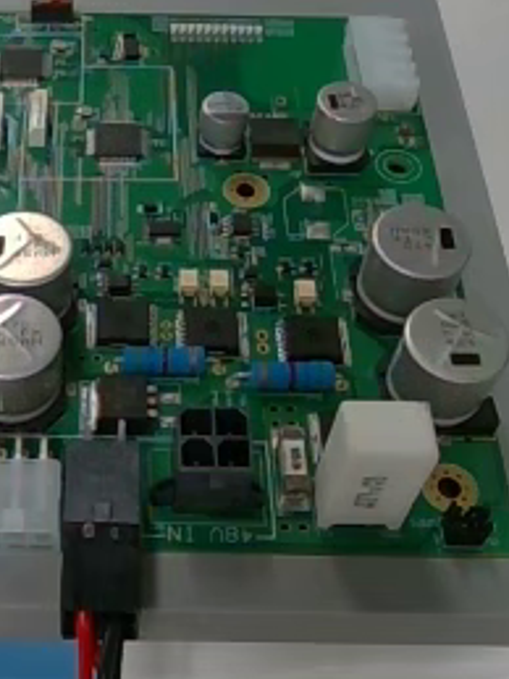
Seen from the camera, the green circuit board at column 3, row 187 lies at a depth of 212 mm.
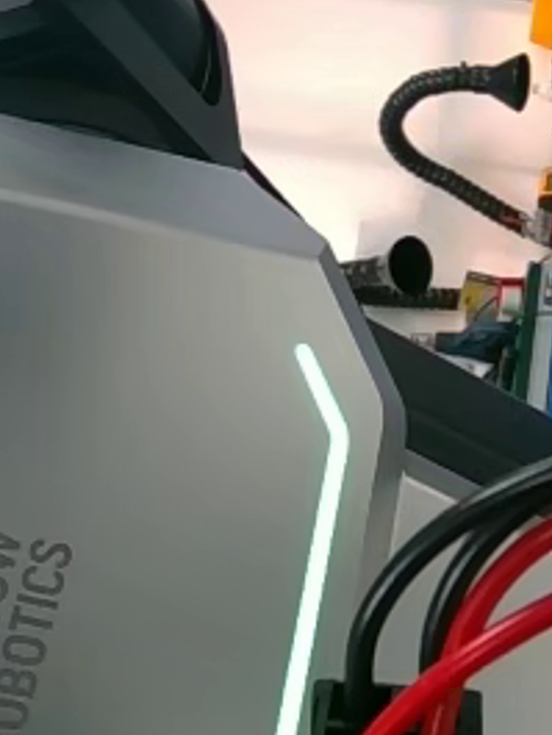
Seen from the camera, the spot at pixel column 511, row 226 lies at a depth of 3318 mm.
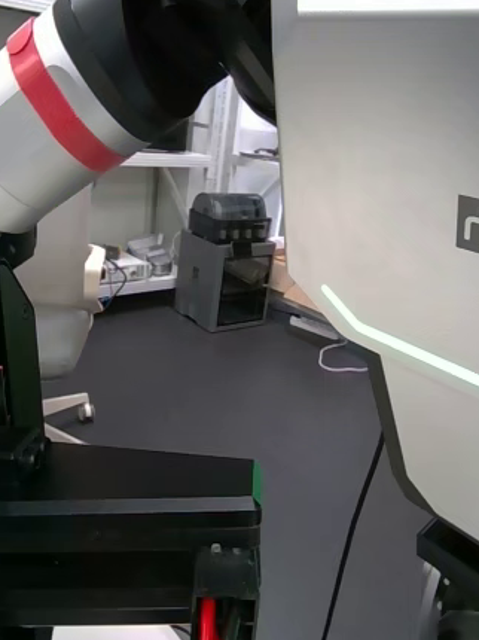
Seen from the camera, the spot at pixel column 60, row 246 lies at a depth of 1744 mm.
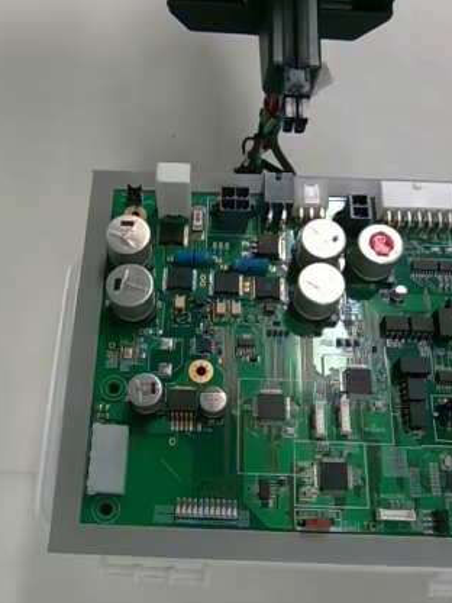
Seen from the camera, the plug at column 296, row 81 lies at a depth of 263 mm.
